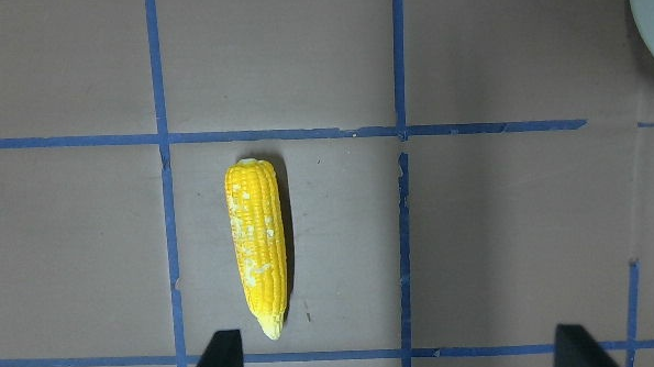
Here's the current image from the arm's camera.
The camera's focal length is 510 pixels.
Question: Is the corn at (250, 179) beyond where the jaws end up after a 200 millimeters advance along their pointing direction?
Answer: Yes

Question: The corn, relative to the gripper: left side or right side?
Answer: left

